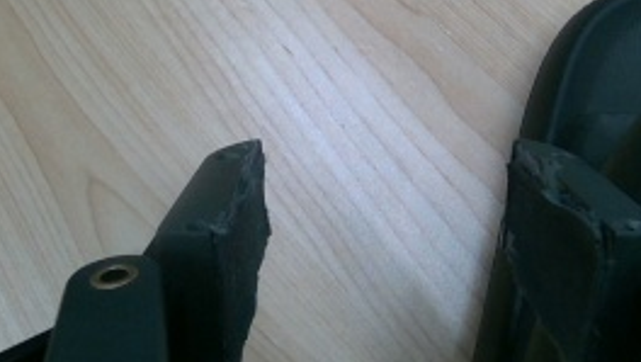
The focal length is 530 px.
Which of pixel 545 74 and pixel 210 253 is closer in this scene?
pixel 210 253

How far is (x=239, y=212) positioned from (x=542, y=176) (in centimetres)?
5.0

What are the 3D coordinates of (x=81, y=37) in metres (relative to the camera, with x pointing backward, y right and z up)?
(-0.199, -0.090, 0.054)

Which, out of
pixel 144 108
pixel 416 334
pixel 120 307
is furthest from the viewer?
pixel 144 108

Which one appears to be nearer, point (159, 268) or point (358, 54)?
point (159, 268)

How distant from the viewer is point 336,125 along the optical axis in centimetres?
18.0

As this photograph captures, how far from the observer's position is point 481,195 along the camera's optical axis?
0.168 m

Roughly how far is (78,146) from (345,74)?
0.095m

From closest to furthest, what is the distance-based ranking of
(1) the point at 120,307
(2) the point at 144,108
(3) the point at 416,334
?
1. (1) the point at 120,307
2. (3) the point at 416,334
3. (2) the point at 144,108

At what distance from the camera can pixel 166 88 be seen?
0.620ft

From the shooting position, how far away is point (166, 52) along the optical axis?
0.195 m

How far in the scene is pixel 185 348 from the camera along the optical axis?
0.247 ft

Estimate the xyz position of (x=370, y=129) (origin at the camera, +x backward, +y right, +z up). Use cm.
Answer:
(-17.9, 1.7, 1.7)

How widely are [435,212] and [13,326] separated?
0.133 metres

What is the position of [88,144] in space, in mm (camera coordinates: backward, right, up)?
(-183, -79, 13)

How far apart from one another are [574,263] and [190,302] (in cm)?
5.4

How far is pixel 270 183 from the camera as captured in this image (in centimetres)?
17.4

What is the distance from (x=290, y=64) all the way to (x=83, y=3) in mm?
87

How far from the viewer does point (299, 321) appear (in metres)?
0.158

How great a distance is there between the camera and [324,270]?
16.3cm

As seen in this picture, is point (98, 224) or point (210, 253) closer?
point (210, 253)

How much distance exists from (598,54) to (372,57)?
74mm

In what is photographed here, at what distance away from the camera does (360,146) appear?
17.6 cm
